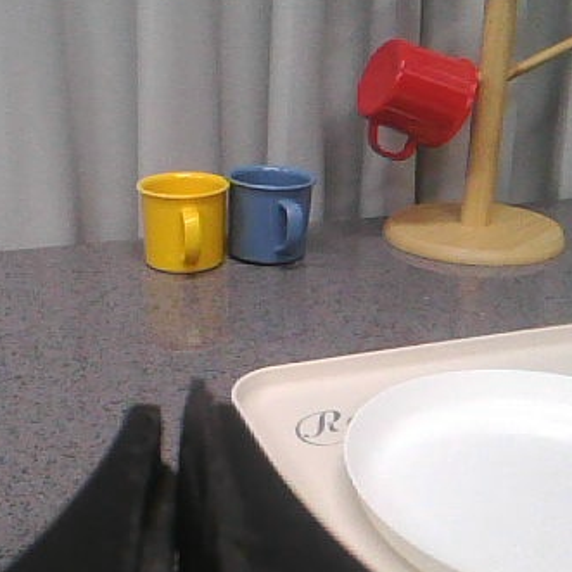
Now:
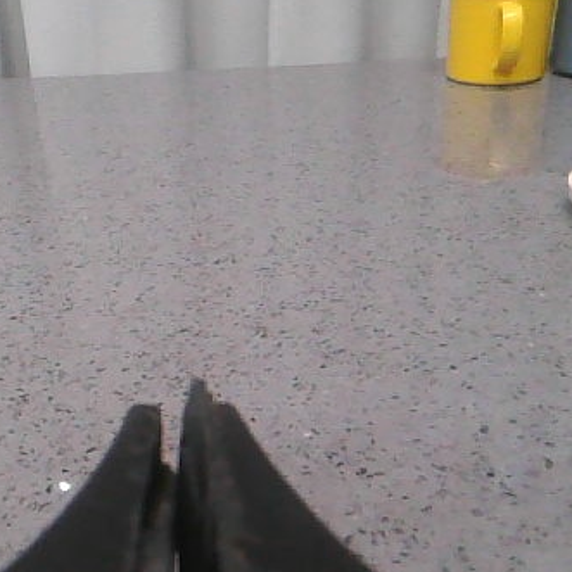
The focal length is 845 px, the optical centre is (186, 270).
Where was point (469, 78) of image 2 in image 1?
[164, 267]
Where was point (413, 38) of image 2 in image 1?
[118, 222]
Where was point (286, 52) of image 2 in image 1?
[5, 239]
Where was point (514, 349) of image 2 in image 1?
out of view
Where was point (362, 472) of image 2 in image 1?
out of view
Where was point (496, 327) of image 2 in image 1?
hidden
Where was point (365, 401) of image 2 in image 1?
out of view
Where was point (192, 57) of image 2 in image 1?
out of view
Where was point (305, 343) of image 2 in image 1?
out of view
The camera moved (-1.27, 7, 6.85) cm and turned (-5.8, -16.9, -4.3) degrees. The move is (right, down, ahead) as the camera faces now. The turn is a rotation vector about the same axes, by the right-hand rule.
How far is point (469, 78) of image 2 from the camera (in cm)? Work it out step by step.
Match in image 1: (164, 267)
Lens distortion: small
Corrected for the turn = (164, 267) rotated by (5.8, 16.9, 4.3) degrees = (423, 187)
Shift in y = 187 - 78 = 109 px
Pixels from centre = 187 - 270 = -83 px
Depth = (focal length · move down - pixels from centre · move ahead) / shift = (845 · 7 - (-83) · 6.85) / 109 = (5915 - (-568.55)) / 109 = 6483.55 / 109 = 59.5 cm
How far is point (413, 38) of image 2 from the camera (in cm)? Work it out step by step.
Match in image 1: (118, 222)
Lens distortion: small
Corrected for the turn = (118, 222) rotated by (5.8, 16.9, 4.3) degrees = (378, 137)
Shift in y = 137 - 38 = 99 px
Pixels from centre = 137 - 270 = -133 px
Depth = (focal length · move down - pixels from centre · move ahead) / shift = (845 · 7 - (-133) · 6.85) / 99 = (5915 - (-911.05)) / 99 = 6826.05 / 99 = 69.0 cm
